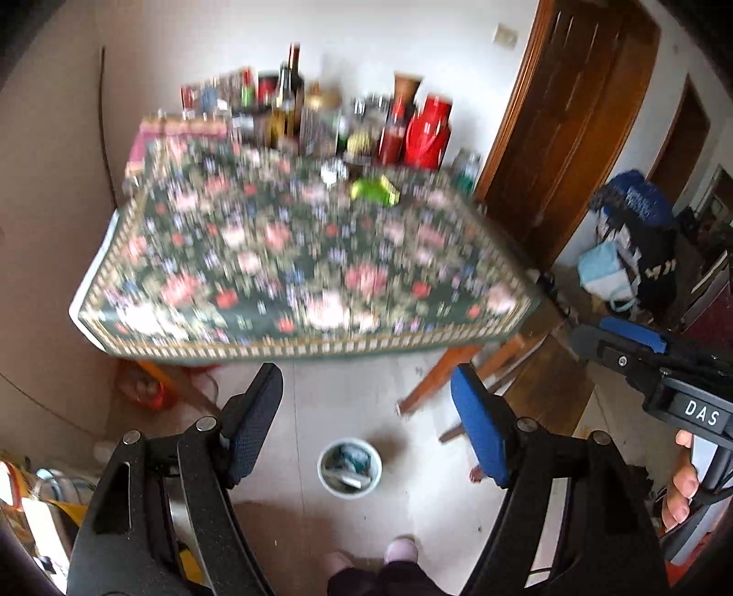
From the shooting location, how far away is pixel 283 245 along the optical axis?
1.326 feet

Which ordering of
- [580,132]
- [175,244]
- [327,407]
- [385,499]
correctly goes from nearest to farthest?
[175,244] < [385,499] < [327,407] < [580,132]

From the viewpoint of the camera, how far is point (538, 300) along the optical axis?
0.41 m

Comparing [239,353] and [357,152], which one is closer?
[239,353]

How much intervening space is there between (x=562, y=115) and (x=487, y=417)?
1.98m

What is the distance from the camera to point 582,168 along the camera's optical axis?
1186 mm

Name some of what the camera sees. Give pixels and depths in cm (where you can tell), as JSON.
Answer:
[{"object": "small white bin", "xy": [350, 467], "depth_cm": 76.3}, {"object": "green wrapper", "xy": [374, 190], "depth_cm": 51.5}, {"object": "bottles", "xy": [287, 103], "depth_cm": 57.2}, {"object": "floral table", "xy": [293, 256], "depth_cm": 39.4}, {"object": "bags", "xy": [631, 239]}]

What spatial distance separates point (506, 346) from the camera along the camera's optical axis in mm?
788

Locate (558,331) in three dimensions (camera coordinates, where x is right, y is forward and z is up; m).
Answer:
(1.098, 1.340, -0.206)

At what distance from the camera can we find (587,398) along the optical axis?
61.6 centimetres

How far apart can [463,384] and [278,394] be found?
7.1 cm

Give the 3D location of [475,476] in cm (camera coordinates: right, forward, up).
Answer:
(40.1, 82.6, -66.6)

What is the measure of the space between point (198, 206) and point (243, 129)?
19.8cm

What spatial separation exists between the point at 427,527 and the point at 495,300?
85.9 centimetres

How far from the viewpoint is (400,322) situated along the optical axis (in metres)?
0.37

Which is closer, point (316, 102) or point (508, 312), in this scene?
point (508, 312)

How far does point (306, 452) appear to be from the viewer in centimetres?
84.6

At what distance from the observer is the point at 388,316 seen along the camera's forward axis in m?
0.36
